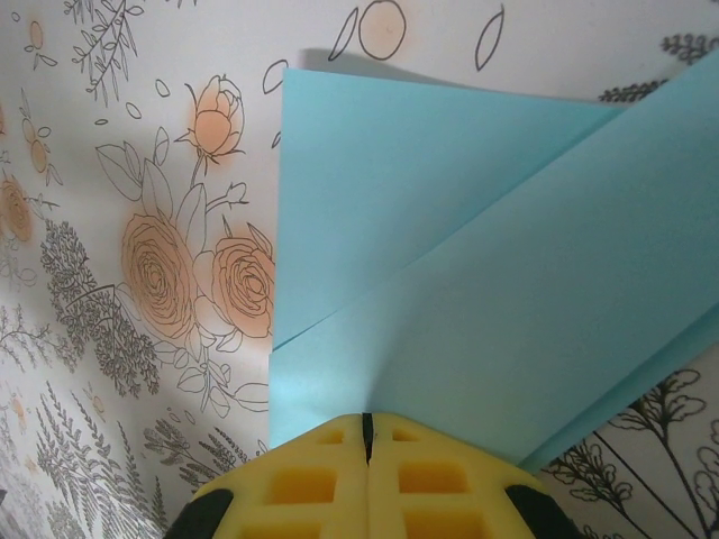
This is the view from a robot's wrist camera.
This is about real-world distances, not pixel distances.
- How much is the distance from the spot at pixel <27, 147> to the spot at pixel <58, 492>? Roughly is fine. Reply in plain English.
- Roughly 21 cm in a straight line.
- Verify: the spot at pixel <302, 419> has smaller depth from the camera than the spot at pixel <27, 147>.
- yes
- I need to know which of the spot at pixel <109, 318> and the spot at pixel <58, 492> is farther from the camera. Reply in plain English.
- That's the spot at pixel <58, 492>.
- distance camera the spot at pixel <9, 170>
Roughly is fine. Reply in plain English.
- Close to 18 cm.
- Can you tell how far the spot at pixel <11, 201> is from the camera? Roughly is fine. Reply in plain English.
- Roughly 19 cm.
- How far off is the spot at pixel <537, 69> from whoever took this picture? Roughly is fine. Reply in plain English.
- The depth is 6 cm.
